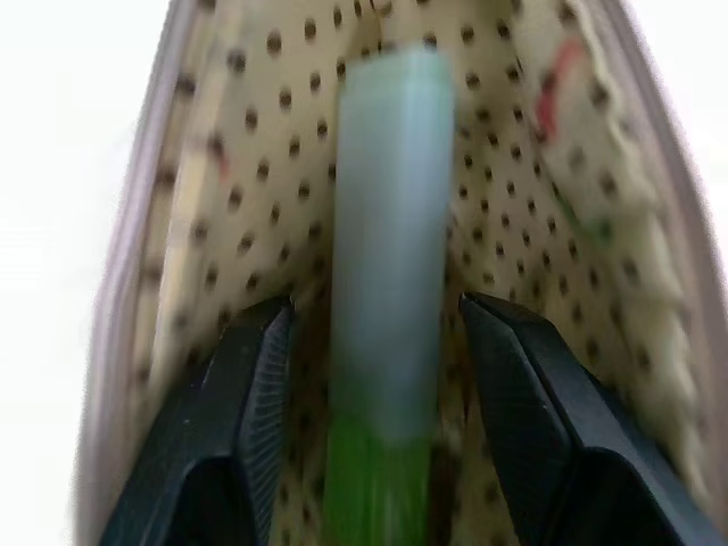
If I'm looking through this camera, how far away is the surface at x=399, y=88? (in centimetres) Close to 8.4 cm.
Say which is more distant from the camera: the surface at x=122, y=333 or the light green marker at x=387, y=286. the light green marker at x=387, y=286
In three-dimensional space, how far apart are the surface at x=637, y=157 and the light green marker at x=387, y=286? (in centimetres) About 4.7 cm.
